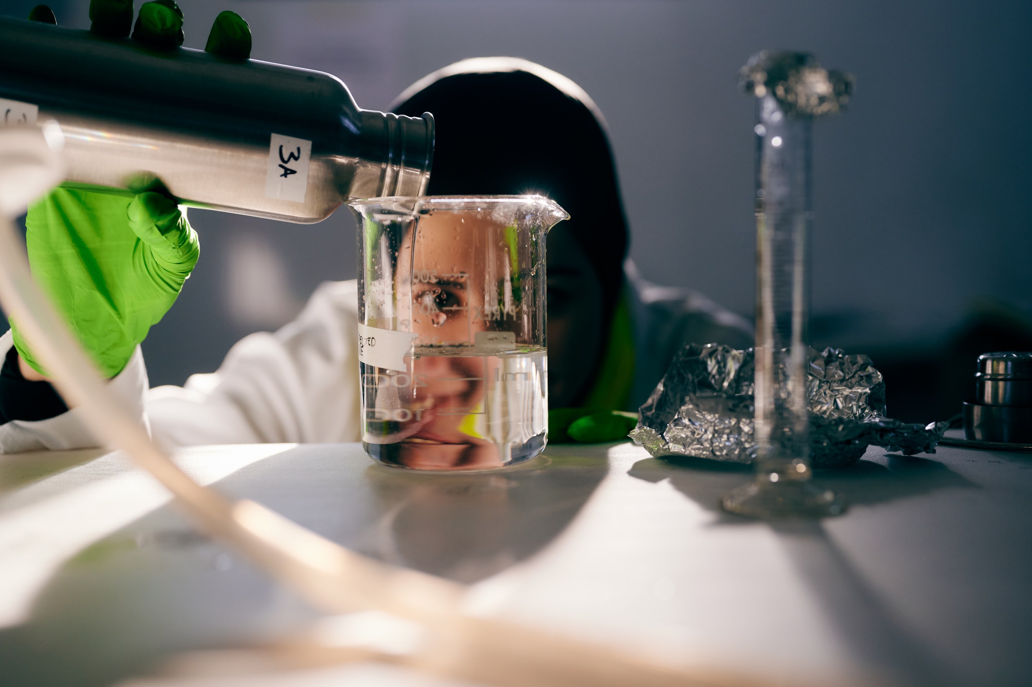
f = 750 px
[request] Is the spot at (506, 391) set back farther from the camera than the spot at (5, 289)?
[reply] yes
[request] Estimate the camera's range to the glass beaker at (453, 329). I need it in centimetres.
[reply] approximately 29.3 cm
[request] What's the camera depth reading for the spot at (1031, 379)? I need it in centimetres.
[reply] approximately 31.6 cm
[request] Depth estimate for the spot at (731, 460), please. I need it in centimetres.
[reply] approximately 29.2 cm
